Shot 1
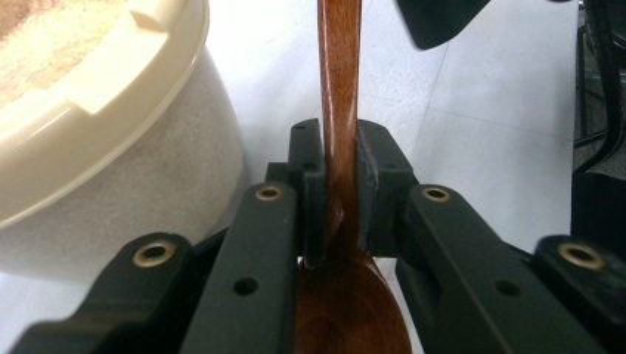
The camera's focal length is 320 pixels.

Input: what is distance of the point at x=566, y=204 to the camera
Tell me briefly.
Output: The depth of the point at x=566, y=204 is 21.5 centimeters.
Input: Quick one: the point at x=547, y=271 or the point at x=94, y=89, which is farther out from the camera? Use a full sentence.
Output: Of the point at x=94, y=89 and the point at x=547, y=271, the one with the larger depth is the point at x=94, y=89.
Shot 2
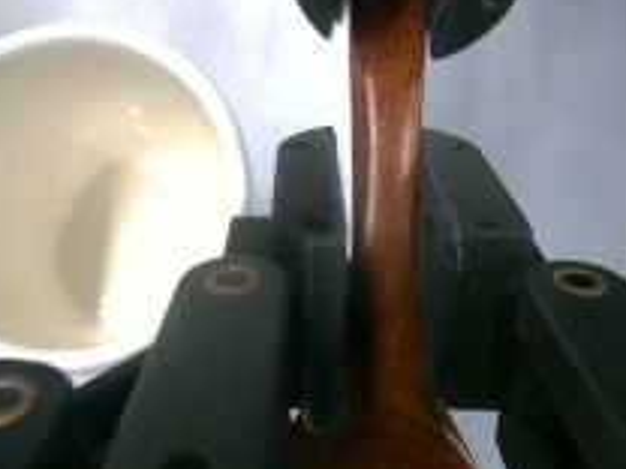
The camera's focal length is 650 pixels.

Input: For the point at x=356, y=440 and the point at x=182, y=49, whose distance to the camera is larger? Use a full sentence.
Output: Of the point at x=356, y=440 and the point at x=182, y=49, the one sitting further away is the point at x=182, y=49.
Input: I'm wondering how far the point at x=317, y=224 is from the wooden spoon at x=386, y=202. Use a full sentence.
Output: Measured in 3D, the distance from the wooden spoon at x=386, y=202 to the point at x=317, y=224 is 1.3 centimeters.
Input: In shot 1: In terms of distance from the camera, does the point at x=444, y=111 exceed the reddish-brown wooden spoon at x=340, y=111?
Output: yes
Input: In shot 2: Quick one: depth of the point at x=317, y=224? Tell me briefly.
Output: The point at x=317, y=224 is at a depth of 7.2 centimeters.
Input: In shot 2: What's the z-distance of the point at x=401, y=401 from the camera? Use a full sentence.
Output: Seen from the camera, the point at x=401, y=401 lies at a depth of 7.4 centimeters.
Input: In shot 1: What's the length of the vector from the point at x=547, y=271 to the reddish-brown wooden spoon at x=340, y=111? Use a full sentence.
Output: In the real scene, the point at x=547, y=271 and the reddish-brown wooden spoon at x=340, y=111 are separated by 6.0 centimeters, point to point.
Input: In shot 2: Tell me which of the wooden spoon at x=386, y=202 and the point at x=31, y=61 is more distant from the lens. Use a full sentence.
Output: Of the wooden spoon at x=386, y=202 and the point at x=31, y=61, the more distant from the viewpoint is the point at x=31, y=61.
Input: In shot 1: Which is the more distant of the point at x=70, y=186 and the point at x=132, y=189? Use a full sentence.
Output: For the point at x=70, y=186 versus the point at x=132, y=189, the deeper object is the point at x=132, y=189.
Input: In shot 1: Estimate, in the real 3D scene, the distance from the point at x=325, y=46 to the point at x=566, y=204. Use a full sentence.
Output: The point at x=325, y=46 and the point at x=566, y=204 are 21.6 centimeters apart.
